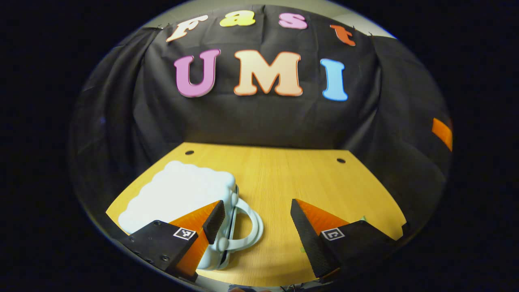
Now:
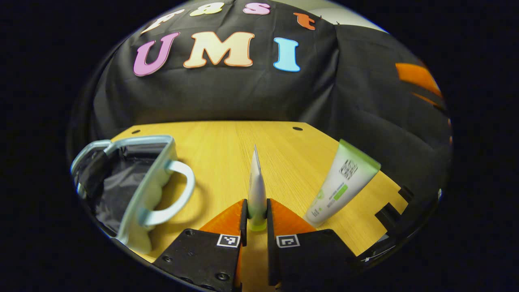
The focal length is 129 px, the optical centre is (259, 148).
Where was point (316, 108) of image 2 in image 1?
[359, 136]
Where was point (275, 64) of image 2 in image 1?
[324, 92]
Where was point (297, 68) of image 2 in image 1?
[345, 96]
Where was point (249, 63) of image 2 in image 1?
[300, 92]
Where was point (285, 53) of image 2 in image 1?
[333, 79]
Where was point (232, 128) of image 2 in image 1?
[284, 159]
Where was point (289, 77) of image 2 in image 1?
[337, 106]
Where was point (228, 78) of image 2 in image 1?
[279, 108]
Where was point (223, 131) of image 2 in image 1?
[276, 163]
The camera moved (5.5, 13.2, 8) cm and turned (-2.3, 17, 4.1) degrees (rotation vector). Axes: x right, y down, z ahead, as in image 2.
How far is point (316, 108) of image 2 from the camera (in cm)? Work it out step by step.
Same point in image 1: (359, 136)
Lens distortion: too large to triangulate
Depth by eye ≈ 75.9 cm
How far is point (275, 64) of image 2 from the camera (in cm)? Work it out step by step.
Same point in image 1: (324, 92)
Lens distortion: too large to triangulate
Depth by eye ≈ 54.3 cm
